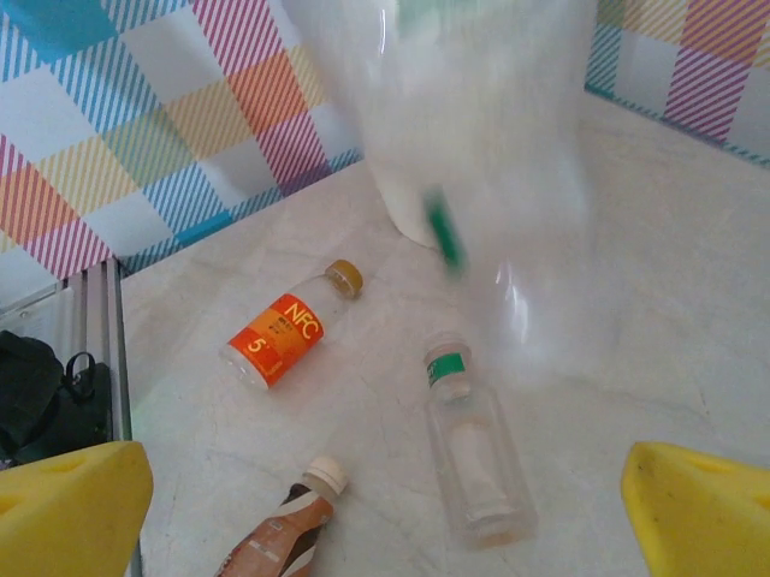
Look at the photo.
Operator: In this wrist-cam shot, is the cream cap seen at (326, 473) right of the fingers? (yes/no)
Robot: no
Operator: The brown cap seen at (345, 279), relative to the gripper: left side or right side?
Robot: left
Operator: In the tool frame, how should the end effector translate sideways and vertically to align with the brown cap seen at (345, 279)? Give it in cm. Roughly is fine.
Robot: left: 4 cm, then down: 13 cm
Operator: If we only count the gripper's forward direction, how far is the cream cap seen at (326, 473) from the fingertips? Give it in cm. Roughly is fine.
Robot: 19 cm
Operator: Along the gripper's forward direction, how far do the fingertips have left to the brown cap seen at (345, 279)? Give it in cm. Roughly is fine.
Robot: 37 cm
